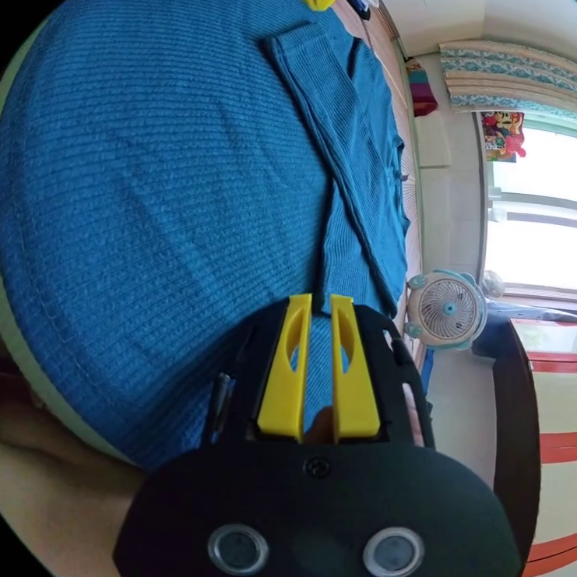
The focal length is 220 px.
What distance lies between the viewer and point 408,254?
4.067 ft

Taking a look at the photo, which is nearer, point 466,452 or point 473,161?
point 466,452

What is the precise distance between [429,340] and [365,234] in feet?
3.372

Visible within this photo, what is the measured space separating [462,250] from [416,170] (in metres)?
1.285

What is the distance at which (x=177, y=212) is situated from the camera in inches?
6.82

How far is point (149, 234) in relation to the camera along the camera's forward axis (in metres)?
0.155

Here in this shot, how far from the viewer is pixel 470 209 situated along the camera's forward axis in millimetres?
1937

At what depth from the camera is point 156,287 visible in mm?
162

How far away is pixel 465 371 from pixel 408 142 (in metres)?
2.732

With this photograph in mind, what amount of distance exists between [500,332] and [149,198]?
3.087 m

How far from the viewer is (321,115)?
0.297 metres

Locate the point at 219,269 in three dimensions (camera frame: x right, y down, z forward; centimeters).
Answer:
(-6.8, -1.9, 21.0)

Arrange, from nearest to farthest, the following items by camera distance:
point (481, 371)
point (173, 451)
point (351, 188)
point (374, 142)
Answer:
point (173, 451) < point (351, 188) < point (374, 142) < point (481, 371)

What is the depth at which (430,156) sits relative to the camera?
1947 millimetres

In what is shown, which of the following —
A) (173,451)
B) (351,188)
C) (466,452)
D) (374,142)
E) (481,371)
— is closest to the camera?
(173,451)

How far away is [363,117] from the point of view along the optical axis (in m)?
0.414

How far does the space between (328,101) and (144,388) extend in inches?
19.62

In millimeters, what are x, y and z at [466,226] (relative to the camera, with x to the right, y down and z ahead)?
(2152, -804, 2039)

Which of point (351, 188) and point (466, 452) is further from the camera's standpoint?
point (466, 452)

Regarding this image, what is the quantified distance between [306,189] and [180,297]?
0.233m

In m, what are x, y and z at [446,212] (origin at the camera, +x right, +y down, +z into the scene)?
(1.888, -0.965, 2.115)

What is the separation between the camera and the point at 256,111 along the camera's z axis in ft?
0.724
